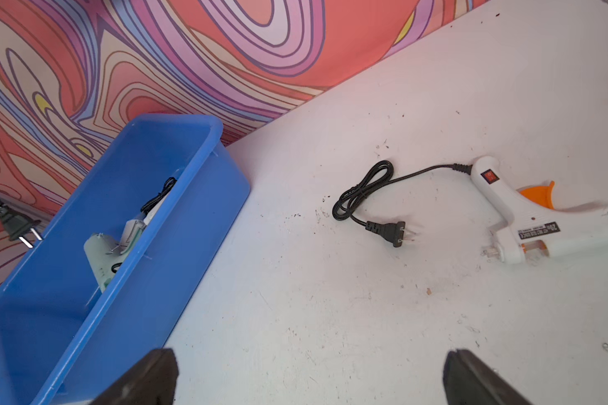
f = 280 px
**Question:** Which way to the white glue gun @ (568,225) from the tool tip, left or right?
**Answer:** Right.

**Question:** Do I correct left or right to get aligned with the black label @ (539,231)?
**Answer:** Right.

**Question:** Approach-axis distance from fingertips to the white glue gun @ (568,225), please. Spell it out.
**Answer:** Fifteen centimetres.

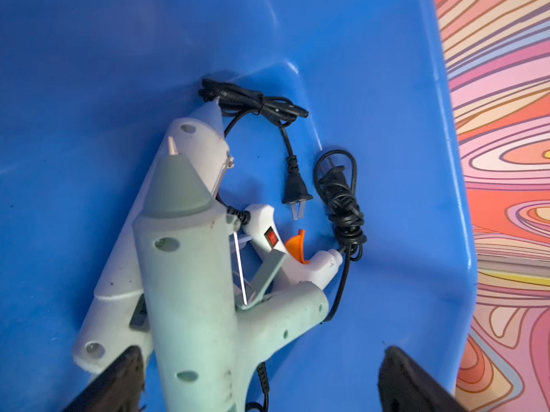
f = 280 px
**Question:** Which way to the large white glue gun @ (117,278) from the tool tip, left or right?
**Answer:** Left.

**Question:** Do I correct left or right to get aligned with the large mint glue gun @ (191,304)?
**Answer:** Left.

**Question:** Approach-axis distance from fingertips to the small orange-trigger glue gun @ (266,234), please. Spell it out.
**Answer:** Thirteen centimetres.

